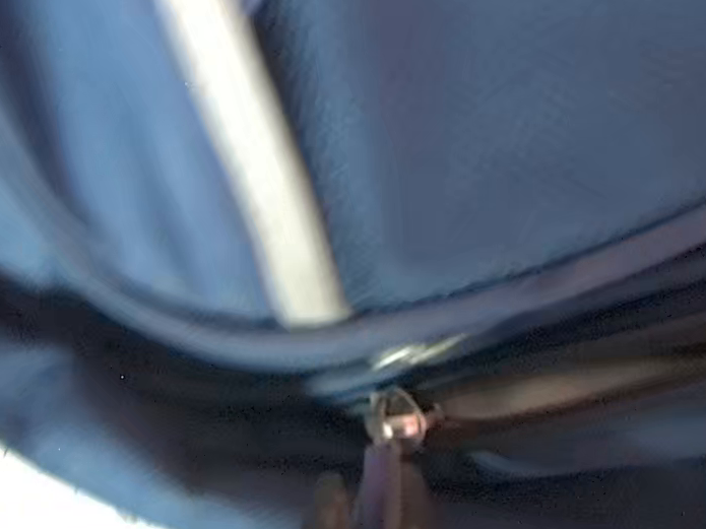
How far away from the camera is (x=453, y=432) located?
118 millimetres

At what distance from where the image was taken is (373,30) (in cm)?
9.5

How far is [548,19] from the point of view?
0.315 ft

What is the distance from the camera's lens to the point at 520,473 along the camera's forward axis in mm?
123
